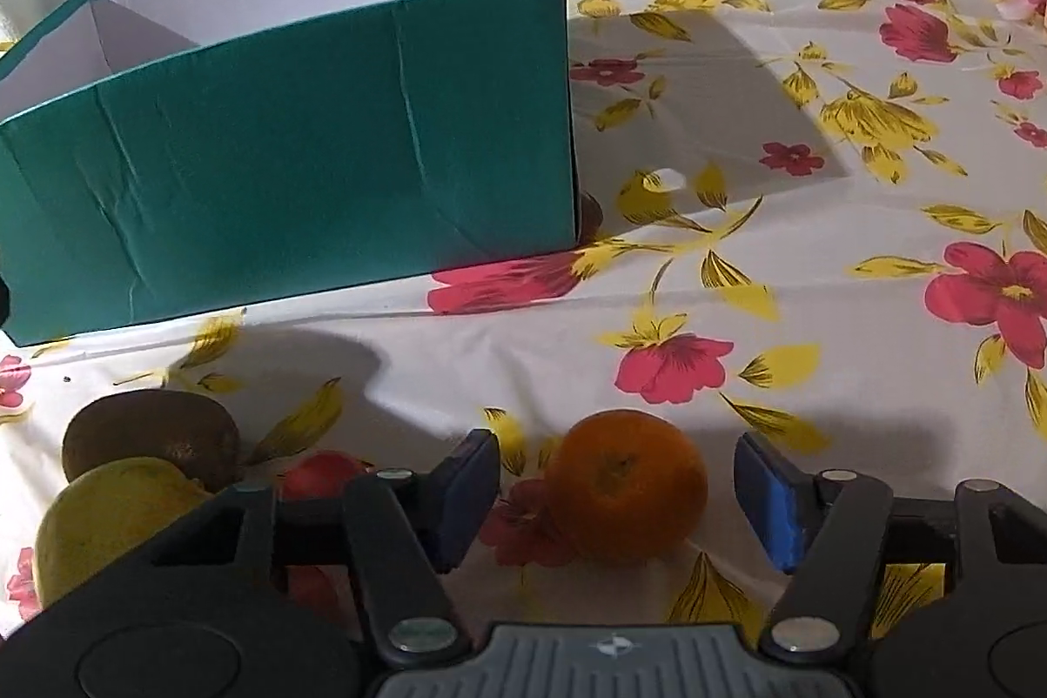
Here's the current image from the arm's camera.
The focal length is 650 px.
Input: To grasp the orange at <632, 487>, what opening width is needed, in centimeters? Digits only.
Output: 3.9
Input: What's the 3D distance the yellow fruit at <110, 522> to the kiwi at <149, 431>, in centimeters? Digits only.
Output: 5.0
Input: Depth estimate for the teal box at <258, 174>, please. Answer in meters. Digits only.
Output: 0.192
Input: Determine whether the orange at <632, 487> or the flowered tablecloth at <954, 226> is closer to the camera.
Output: orange
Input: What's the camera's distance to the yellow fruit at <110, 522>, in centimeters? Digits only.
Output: 10.7
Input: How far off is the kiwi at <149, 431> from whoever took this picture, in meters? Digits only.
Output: 0.151
